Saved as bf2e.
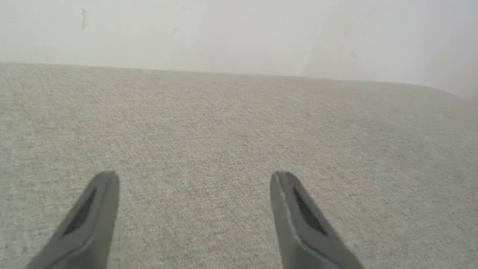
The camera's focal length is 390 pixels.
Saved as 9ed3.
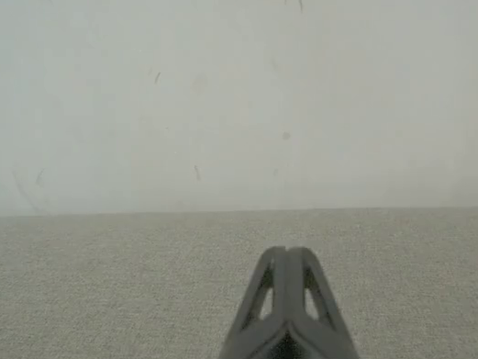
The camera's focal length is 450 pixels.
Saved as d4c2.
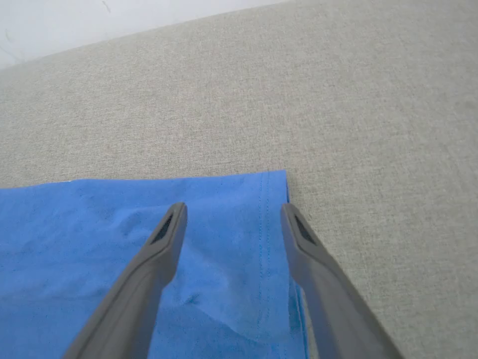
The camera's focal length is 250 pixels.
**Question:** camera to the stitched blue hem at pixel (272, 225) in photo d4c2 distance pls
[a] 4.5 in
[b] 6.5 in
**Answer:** b

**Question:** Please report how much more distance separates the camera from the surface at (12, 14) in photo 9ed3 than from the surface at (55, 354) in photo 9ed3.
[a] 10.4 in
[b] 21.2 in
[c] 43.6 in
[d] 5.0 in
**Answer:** a

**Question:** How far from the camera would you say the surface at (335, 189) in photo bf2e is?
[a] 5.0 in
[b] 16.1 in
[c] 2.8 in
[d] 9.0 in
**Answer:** d

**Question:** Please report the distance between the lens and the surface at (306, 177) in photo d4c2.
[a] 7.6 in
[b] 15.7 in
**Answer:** a

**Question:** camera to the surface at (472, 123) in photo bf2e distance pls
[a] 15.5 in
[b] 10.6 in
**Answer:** a

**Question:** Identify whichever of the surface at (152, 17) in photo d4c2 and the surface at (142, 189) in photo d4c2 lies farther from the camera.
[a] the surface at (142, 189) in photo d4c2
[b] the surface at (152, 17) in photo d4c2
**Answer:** b

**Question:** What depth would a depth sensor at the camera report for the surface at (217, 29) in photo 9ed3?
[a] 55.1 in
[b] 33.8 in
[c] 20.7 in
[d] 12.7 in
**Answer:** c

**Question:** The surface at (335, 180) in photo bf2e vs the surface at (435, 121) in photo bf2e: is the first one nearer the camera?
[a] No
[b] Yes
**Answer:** b

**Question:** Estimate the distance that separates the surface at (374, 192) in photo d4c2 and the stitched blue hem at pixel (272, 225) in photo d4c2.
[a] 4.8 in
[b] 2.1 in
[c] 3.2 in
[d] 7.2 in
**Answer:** c

